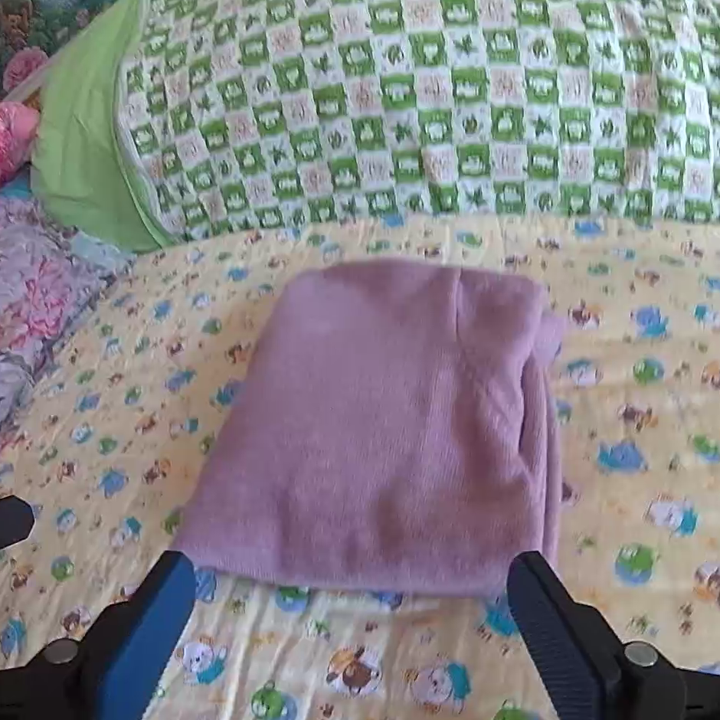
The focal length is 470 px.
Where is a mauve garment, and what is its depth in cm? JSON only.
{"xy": [386, 448], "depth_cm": 28.1}
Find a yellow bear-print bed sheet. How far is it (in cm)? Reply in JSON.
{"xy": [701, 400], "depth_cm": 29.1}
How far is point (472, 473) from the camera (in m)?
0.258
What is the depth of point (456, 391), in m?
0.301
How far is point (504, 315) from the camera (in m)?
0.335
